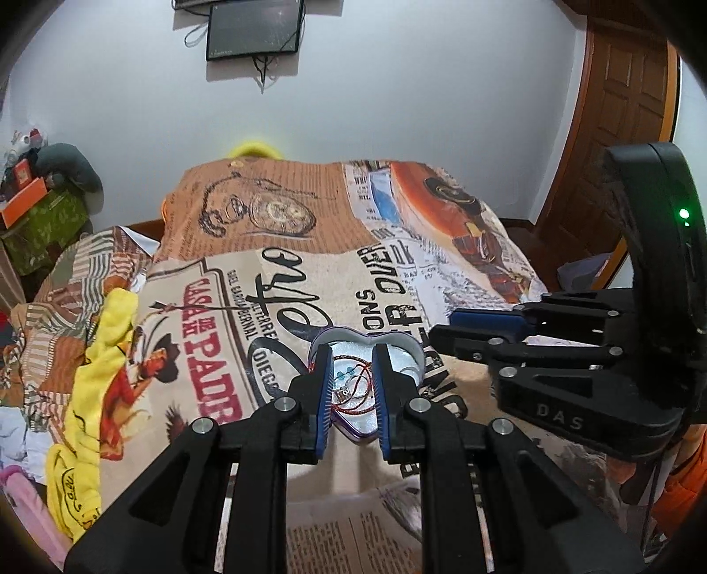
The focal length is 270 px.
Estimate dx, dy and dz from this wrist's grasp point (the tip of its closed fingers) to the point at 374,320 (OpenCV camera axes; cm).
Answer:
(2.2, 0.4, 15.6)

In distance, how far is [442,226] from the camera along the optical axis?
1.910 ft

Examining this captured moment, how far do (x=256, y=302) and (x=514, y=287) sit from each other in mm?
378

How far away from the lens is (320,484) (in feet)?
0.551

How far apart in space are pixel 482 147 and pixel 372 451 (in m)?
1.748

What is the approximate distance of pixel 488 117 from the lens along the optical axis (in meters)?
1.254

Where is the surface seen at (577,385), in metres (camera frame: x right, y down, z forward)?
(0.085, 0.039, 0.072)

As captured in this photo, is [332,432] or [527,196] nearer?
[332,432]

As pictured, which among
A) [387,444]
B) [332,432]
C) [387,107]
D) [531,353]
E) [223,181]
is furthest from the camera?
[387,107]

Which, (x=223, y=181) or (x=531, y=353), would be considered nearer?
(x=531, y=353)

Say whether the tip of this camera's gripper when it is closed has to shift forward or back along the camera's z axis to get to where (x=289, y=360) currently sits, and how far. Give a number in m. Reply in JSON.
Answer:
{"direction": "forward", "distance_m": 0.112}

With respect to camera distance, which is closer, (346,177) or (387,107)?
(346,177)

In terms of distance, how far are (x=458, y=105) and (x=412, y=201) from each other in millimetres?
1062

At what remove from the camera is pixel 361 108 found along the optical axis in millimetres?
1115

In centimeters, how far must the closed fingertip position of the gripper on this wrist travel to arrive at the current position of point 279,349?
13.8

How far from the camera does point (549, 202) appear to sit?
1.649 meters

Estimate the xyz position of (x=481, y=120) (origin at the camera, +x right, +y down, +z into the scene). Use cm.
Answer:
(75.4, -97.4, 126.6)

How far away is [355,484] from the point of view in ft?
0.557

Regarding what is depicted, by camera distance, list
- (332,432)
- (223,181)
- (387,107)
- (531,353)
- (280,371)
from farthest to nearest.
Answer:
(387,107) → (223,181) → (280,371) → (332,432) → (531,353)

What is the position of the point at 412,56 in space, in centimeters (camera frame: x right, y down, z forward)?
(28.3, -111.7, 95.5)

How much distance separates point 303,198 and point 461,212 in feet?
1.218

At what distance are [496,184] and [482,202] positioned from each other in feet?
4.150

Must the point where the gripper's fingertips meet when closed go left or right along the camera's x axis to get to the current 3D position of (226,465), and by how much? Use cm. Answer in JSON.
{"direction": "left", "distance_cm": 3.6}

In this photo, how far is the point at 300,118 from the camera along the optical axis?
1.078 meters

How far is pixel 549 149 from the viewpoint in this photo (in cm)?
147.3

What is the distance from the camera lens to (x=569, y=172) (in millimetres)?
1395

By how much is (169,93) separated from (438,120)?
1372 mm
